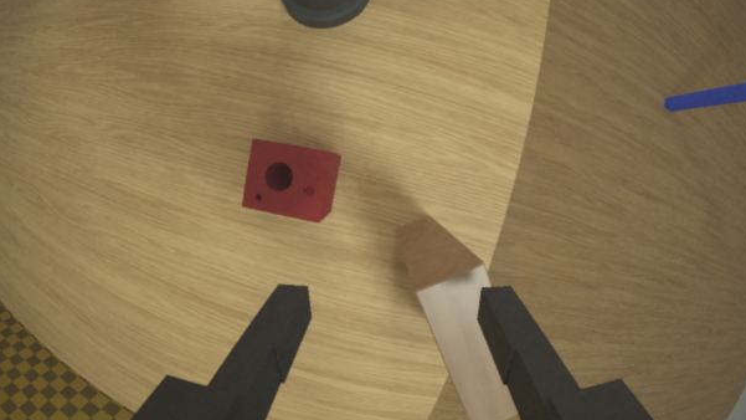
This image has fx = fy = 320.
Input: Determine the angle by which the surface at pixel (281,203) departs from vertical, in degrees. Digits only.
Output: 90
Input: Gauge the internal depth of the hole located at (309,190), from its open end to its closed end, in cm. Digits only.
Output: 0.3
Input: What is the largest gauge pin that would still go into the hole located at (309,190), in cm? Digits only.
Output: 0.8
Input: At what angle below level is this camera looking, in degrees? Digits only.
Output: 83
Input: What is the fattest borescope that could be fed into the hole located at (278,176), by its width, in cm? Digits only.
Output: 2.2
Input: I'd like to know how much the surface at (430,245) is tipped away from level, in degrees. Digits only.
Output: 90
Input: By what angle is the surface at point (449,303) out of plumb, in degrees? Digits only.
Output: 90
